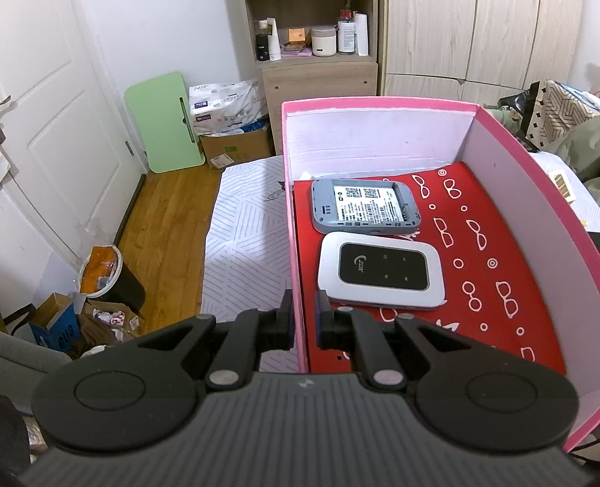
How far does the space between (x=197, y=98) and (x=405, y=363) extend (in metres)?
1.33

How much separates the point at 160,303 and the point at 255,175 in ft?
3.07

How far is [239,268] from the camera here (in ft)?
0.79

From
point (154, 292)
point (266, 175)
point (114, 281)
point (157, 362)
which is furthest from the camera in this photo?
point (154, 292)

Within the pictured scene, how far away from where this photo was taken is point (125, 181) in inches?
52.93

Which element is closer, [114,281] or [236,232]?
[236,232]

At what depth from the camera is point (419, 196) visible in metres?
0.26

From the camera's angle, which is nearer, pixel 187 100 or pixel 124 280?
pixel 124 280

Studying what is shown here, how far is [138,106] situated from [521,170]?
1671mm

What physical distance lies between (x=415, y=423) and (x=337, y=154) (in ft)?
0.84

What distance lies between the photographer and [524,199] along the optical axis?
18.8 centimetres

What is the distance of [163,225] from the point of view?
4.176 feet

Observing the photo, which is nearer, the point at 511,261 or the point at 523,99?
the point at 511,261

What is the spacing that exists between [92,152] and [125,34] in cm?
64.8

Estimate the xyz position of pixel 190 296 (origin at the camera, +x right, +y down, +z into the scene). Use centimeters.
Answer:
(-45.1, 24.7, 102.5)

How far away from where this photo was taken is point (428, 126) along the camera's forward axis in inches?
9.84

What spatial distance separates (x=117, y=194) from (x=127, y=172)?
17.5 centimetres

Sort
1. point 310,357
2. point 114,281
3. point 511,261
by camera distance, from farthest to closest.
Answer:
point 114,281
point 511,261
point 310,357

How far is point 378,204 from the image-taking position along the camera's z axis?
0.25m

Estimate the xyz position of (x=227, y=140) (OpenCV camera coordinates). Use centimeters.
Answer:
(-38.4, -46.6, 130.9)

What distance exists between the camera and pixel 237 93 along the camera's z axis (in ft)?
3.73

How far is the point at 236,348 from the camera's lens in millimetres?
70

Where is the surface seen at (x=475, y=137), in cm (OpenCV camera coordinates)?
(18.4, -10.3, 24.7)
